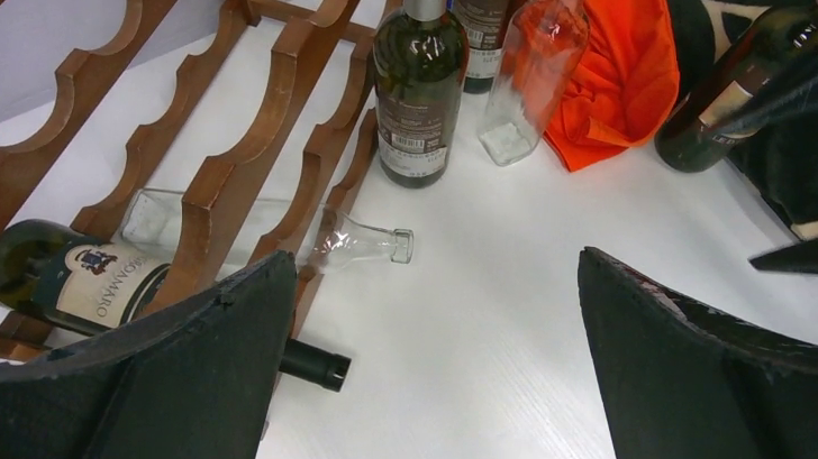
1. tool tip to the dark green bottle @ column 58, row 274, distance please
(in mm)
The Euclidean distance from the gripper fingertips to the dark green bottle @ column 58, row 274 is 363 mm.
